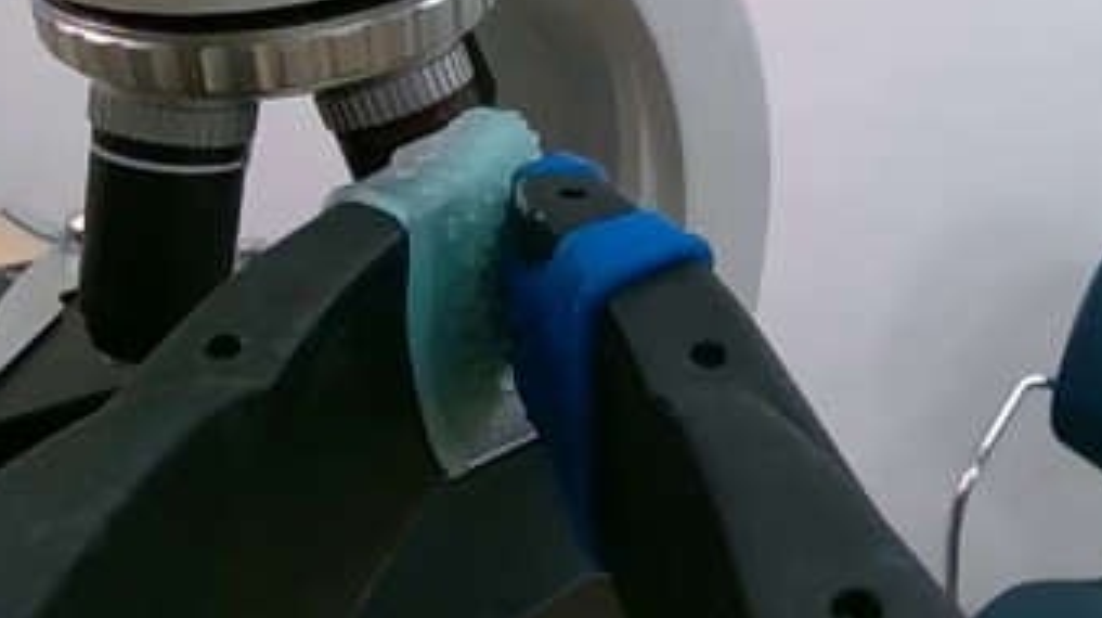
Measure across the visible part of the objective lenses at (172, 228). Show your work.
Real size ≈ 2.1 cm
Endpoints: (87, 219), (235, 235)
Size in the image = √((235 − 87)² + (235 − 219)²) = 149 px
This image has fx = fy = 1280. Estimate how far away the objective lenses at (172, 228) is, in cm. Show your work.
Depth = focal length × real size / size in the image = 1280 × 2.1 / 149 = 18.0 cm
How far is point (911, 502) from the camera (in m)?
1.193
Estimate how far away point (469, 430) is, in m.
0.122
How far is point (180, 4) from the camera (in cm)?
16.0
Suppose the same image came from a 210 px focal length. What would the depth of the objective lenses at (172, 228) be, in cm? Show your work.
Depth = focal length × real size / size in the image = 210 × 2.1 / 149 = 3.0 cm
